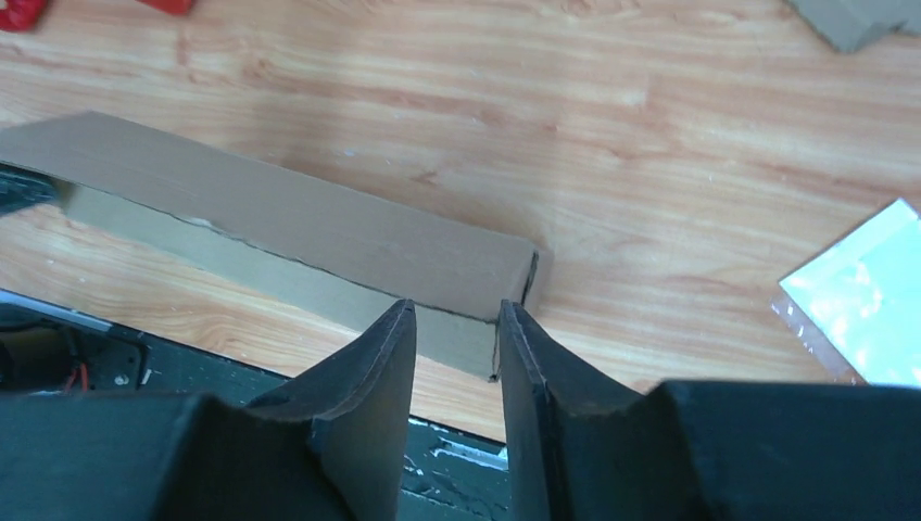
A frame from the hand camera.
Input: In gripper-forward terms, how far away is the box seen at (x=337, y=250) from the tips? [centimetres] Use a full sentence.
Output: The fingertips would draw level with the box seen at (x=337, y=250) after a forward move of 6.1 centimetres.
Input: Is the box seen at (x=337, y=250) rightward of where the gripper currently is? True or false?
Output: False
